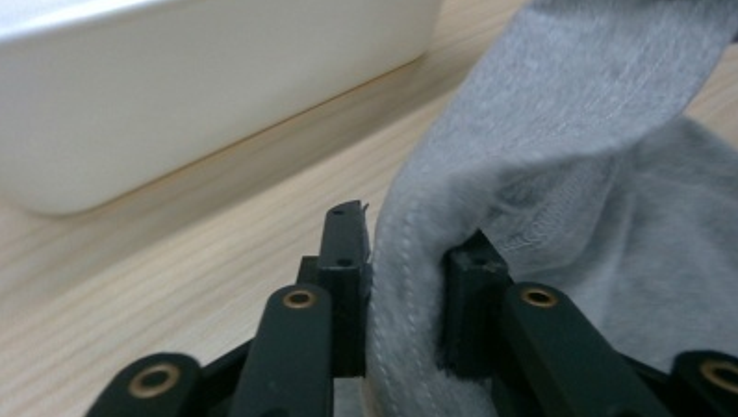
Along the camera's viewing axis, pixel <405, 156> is 22.7 centimetres out.
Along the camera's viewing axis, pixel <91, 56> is 13.3 centimetres out.
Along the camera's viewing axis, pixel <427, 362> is 8.0 centimetres out.
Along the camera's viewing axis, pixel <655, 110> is 9.6 centimetres out.
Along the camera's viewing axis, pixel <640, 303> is 18.1 centimetres out.
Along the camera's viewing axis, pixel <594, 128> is 9.5 centimetres out.
